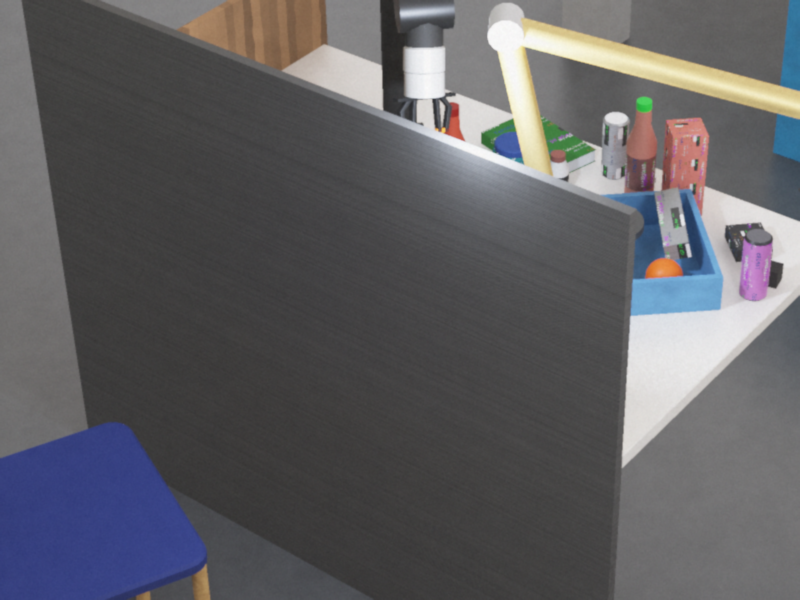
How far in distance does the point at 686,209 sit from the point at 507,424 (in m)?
0.69

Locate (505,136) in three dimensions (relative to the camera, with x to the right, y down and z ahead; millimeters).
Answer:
(210, -325, 3860)

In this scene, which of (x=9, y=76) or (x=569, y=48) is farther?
(x=9, y=76)

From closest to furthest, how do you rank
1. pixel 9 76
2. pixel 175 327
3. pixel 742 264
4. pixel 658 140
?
1. pixel 742 264
2. pixel 175 327
3. pixel 658 140
4. pixel 9 76

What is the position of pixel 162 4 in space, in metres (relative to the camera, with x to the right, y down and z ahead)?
(-0.735, -0.915, 6.013)

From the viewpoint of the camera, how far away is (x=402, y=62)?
3.68m

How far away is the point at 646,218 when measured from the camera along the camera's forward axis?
12.605 feet

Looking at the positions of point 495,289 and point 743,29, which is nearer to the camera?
point 495,289

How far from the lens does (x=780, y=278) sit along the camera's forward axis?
3.69m

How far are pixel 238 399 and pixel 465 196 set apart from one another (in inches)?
35.76

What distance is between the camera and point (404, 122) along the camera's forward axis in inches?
125.95

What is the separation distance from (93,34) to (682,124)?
3.769 feet

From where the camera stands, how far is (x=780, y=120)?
203.71 inches

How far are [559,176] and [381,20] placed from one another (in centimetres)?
51.0

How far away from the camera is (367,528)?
12.545 ft

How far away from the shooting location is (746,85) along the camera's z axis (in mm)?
3180

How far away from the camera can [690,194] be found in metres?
3.81
